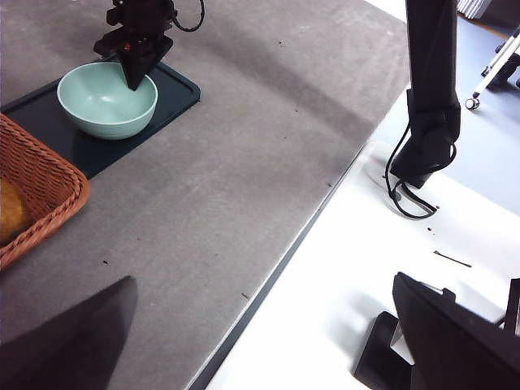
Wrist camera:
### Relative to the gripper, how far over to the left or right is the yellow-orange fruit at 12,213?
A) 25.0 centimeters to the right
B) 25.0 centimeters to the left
B)

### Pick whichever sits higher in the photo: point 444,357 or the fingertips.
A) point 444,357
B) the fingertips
B)

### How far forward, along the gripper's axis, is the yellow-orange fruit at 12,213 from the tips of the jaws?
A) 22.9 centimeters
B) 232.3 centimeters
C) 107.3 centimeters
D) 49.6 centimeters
A)

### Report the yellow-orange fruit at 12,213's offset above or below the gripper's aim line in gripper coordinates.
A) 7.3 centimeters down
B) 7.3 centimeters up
A)

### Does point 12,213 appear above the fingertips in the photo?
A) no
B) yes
B)

